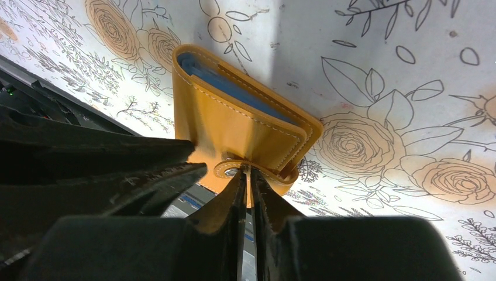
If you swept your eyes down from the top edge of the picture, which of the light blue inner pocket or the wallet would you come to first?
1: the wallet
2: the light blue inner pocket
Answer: 2
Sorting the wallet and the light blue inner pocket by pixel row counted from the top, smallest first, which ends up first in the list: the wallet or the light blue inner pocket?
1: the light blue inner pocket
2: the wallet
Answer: 1
